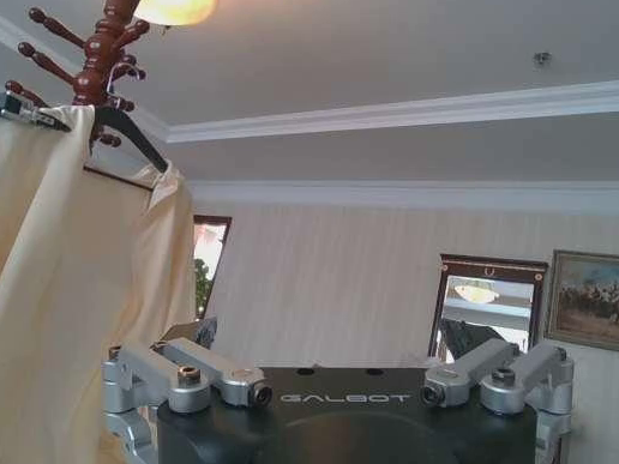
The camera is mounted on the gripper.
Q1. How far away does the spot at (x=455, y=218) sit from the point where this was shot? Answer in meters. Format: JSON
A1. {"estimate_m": 3.783}

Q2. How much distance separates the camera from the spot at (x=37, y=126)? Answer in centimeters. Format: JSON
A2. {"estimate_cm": 78.2}

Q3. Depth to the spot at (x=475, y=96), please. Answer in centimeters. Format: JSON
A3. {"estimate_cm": 281.3}

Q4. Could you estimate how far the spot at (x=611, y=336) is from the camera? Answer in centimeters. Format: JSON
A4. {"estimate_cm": 297.5}

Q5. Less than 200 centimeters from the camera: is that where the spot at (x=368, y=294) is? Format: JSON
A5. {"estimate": false}

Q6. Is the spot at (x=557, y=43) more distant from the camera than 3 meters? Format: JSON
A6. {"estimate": false}

